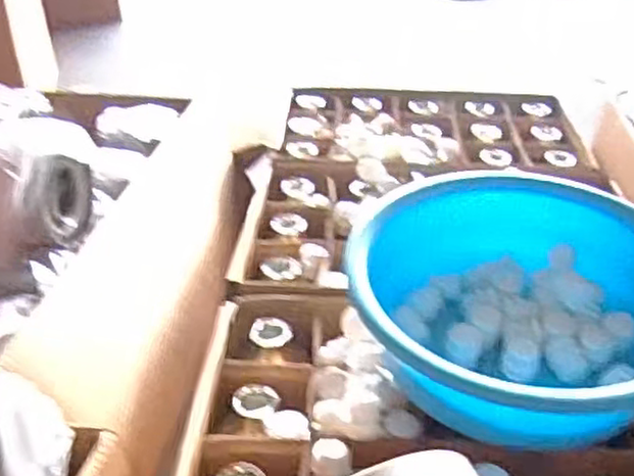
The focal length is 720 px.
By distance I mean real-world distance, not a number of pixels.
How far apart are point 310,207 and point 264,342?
1.028 feet

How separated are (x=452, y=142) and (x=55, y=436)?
35.65 inches

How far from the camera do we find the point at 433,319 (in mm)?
835

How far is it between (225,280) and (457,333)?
32.7 centimetres

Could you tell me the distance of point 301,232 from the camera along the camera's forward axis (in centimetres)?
109.4

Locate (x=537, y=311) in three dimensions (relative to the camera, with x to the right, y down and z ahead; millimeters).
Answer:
(260, 86, 829)

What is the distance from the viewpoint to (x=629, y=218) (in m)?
0.833

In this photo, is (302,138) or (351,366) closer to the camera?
(351,366)

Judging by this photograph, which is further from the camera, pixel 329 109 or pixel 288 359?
pixel 329 109

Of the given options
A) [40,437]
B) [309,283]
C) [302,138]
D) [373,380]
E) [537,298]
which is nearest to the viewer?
[40,437]

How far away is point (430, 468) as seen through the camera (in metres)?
0.213

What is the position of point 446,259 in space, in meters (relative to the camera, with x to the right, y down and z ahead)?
(0.165, 0.028, 0.904)

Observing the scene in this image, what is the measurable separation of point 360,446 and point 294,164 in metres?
0.639

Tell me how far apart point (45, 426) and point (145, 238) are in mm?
427

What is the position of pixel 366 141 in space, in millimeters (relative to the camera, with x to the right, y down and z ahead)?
(91, -178, 1328)

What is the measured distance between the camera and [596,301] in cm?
81.7

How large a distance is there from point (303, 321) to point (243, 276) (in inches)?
4.96

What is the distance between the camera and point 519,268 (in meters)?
0.884

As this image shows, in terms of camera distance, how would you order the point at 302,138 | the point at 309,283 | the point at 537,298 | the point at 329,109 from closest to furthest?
1. the point at 537,298
2. the point at 309,283
3. the point at 302,138
4. the point at 329,109

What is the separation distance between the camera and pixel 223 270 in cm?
97.9

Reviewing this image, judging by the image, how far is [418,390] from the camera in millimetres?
741

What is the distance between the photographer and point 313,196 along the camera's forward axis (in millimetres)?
1187
